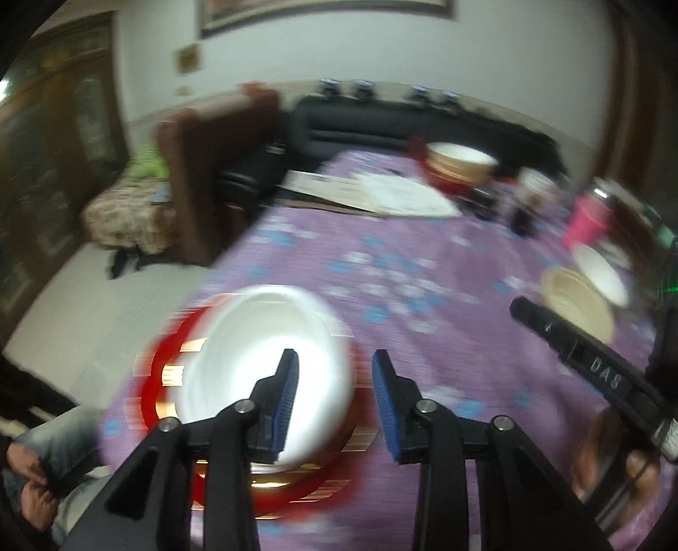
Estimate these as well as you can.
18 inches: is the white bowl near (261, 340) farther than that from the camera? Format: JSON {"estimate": false}
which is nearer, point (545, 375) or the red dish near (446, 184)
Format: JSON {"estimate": "point (545, 375)"}
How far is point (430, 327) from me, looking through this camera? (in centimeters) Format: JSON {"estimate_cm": 28.5}
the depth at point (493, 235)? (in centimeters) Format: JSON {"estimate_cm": 43.3}
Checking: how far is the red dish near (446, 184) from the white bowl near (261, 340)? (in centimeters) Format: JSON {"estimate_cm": 50.1}
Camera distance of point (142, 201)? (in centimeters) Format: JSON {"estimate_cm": 136.1}
